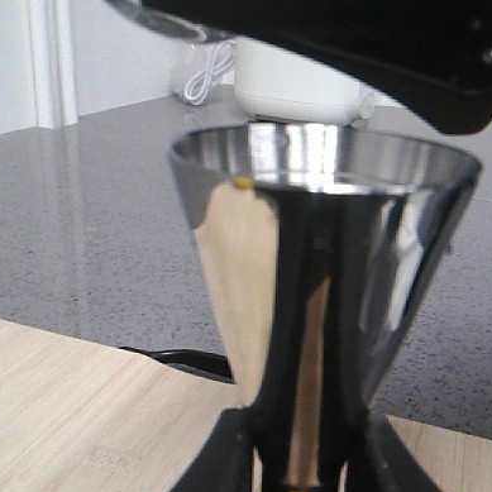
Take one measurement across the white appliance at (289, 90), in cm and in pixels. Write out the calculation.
Actual size ≈ 21.0 cm
Edge pixels: (235, 72), (367, 116)
Size in pixels = √((367 - 235)² + (116 - 72)²) = 139 px
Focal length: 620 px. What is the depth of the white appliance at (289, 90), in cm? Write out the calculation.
Distance = focal length · actual size / size in pixels = 620 · 21.0 / 139 = 93.7 cm
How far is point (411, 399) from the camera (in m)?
0.327
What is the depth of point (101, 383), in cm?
28.5
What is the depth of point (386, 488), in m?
0.085
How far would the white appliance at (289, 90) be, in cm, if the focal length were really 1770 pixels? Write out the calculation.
Distance = focal length · actual size / size in pixels = 1770 · 21.0 / 139 = 267.4 cm
